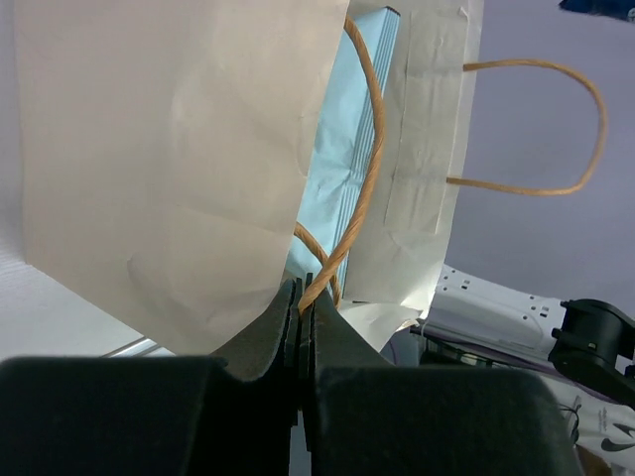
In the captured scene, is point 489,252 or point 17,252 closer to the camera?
point 17,252

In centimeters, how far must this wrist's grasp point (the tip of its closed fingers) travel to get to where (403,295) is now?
12.0

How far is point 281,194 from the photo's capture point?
0.134 metres

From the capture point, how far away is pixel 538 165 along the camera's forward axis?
2.384 feet

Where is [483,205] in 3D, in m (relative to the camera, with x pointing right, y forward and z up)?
(0.336, 0.810, 0.074)

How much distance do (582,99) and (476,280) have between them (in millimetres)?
388

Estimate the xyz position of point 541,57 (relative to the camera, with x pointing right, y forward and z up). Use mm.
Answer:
(384, 676, 326)

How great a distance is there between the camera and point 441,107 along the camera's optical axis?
0.256m

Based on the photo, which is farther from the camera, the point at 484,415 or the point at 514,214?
the point at 514,214

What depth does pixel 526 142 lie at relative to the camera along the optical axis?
0.728 m

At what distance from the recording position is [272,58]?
12.8 centimetres

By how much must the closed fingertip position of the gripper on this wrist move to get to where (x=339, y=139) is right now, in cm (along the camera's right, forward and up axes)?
(1.9, 12.1, 9.5)

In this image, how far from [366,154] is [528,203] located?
1.989ft

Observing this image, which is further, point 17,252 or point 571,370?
point 571,370

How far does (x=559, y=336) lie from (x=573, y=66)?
0.471 metres

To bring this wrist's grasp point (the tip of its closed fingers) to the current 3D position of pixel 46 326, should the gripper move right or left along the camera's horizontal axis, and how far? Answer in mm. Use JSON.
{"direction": "left", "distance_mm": 242}

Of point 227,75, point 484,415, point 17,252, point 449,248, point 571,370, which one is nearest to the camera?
point 484,415

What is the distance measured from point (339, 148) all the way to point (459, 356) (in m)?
0.827

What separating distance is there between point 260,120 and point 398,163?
0.164m

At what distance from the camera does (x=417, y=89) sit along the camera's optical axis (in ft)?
0.868

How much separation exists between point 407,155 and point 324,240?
0.275 feet

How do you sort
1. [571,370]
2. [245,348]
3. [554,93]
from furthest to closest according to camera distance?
[554,93] > [571,370] > [245,348]

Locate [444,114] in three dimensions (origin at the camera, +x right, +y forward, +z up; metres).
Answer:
(0.080, 0.255, 0.084)

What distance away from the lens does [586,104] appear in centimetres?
65.5

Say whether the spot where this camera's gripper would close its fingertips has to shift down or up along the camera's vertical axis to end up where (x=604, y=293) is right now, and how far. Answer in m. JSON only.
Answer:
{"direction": "down", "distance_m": 0.073}

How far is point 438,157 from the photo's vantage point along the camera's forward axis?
26.0 cm

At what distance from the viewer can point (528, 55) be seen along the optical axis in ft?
2.253
